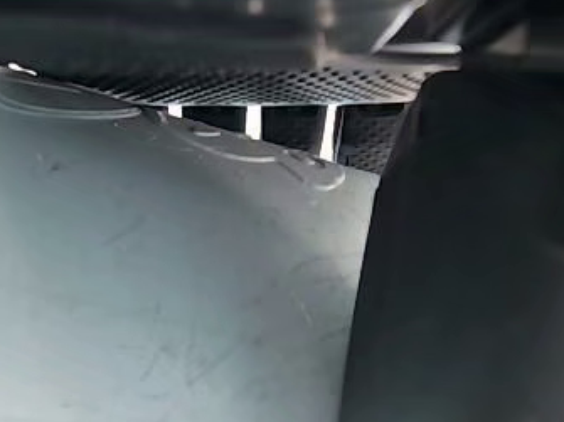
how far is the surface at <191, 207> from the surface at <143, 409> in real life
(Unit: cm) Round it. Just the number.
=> 3
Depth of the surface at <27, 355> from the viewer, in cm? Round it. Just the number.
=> 6
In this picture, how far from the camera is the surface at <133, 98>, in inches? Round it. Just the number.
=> 3
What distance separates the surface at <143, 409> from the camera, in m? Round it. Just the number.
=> 0.06
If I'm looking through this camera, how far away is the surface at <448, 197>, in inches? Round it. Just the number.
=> 2
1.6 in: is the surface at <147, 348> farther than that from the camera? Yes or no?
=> Yes
